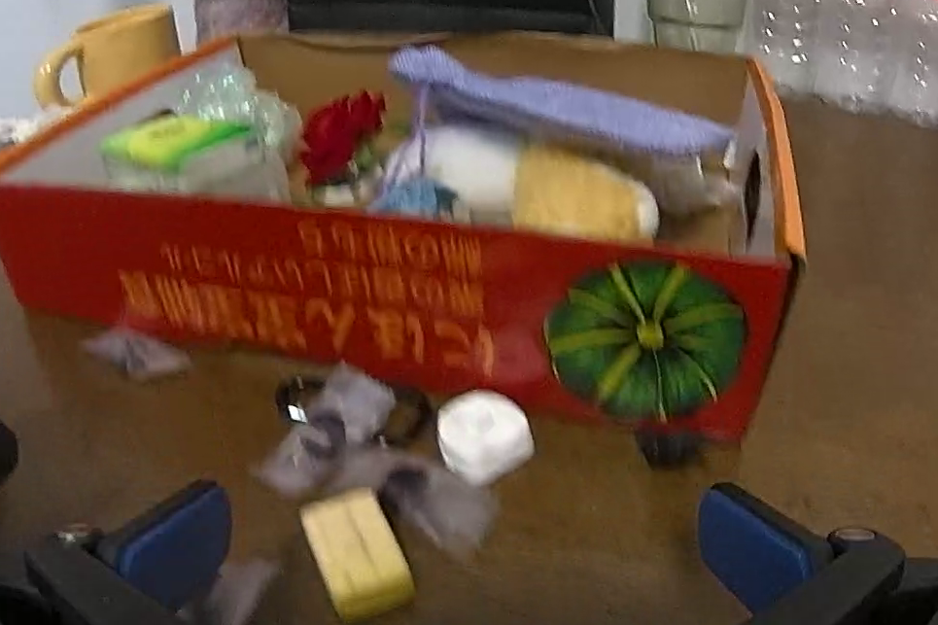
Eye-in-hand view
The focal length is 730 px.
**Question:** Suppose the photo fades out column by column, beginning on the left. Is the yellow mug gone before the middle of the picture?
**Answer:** yes

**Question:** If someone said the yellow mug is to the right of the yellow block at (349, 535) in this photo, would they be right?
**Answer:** no

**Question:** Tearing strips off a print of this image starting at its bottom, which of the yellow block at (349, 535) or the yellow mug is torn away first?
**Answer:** the yellow block

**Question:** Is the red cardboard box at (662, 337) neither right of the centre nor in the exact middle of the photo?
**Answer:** no

